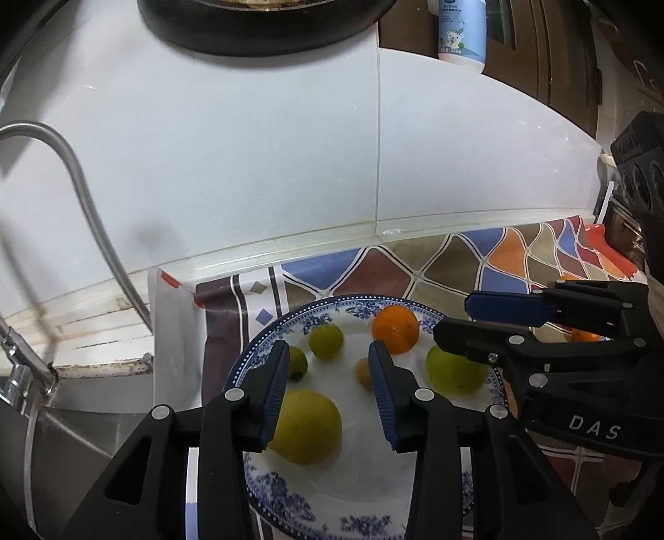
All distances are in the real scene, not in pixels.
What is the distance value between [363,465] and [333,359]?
90mm

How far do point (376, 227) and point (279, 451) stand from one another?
9.15 inches

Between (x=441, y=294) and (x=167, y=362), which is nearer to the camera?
(x=167, y=362)

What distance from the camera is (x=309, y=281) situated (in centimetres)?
24.8

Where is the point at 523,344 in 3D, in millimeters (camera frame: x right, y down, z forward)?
(76, 24, 76)

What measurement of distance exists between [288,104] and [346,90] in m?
0.05

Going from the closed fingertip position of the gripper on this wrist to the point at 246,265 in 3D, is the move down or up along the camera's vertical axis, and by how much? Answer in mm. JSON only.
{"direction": "up", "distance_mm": 51}

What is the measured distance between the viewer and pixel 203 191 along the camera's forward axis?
0.652 feet

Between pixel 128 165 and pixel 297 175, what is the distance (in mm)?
161

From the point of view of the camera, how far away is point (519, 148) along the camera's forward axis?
0.24 m

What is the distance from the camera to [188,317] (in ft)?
0.67

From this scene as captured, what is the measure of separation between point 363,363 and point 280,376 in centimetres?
10.9

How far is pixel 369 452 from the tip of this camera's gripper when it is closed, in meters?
0.09

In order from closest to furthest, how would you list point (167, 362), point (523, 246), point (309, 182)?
point (167, 362) → point (309, 182) → point (523, 246)

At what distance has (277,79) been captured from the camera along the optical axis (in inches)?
6.13

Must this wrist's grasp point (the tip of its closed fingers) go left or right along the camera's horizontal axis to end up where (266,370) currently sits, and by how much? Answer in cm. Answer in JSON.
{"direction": "left", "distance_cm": 2.5}

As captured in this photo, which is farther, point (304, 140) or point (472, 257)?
point (472, 257)

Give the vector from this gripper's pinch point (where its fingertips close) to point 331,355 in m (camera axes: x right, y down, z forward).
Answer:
(0.002, 0.024, 0.070)

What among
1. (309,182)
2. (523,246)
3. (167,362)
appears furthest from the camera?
(523,246)

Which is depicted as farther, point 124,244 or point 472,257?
point 472,257

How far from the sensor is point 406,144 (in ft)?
0.72

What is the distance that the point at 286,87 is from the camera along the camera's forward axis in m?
0.16

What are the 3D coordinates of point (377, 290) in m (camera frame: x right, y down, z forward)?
(0.051, 0.009, 0.266)

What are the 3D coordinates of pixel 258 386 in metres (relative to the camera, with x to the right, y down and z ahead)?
(-0.026, 0.039, 0.086)

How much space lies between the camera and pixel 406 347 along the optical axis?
190 mm

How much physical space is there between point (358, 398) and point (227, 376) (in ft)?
0.35

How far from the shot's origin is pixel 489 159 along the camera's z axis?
0.812ft
